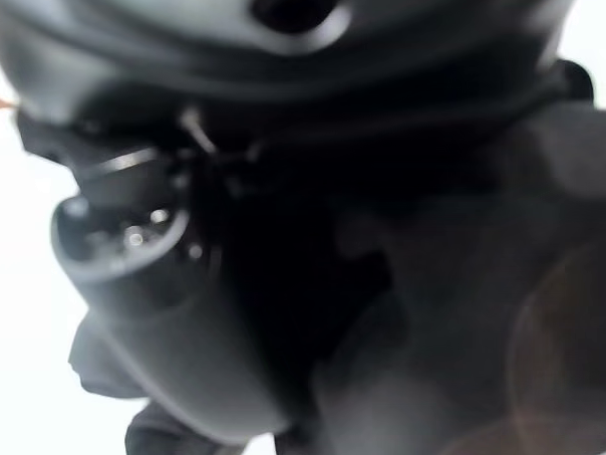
Query: What's the distance to point column 234, row 37 from the camera position?
a) 18.8 centimeters b) 4.4 centimeters c) 9.1 centimeters
Result: b
Query: What's the depth of point column 589, row 156 in this frame?
a) 12.7 centimeters b) 4.0 centimeters c) 7.1 centimeters d) 22.7 centimeters
Result: c
Query: Quick one: depth of point column 533, row 40?
a) 11.3 centimeters b) 24.3 centimeters c) 5.3 centimeters d) 52.1 centimeters
Result: c
Query: I'd like to know the distance between point column 589, row 156 and point column 511, row 169.
a) 3.7 centimeters b) 7.9 centimeters c) 1.7 centimeters
Result: c
Query: How far would I have to move to get from point column 533, row 40 to point column 234, row 37 in a straight line?
a) 3.2 centimeters b) 5.1 centimeters c) 2.0 centimeters
Result: b
Query: Do you think point column 184, row 452 or point column 291, row 30 is closer to the camera?
a) point column 184, row 452 b) point column 291, row 30
Result: b
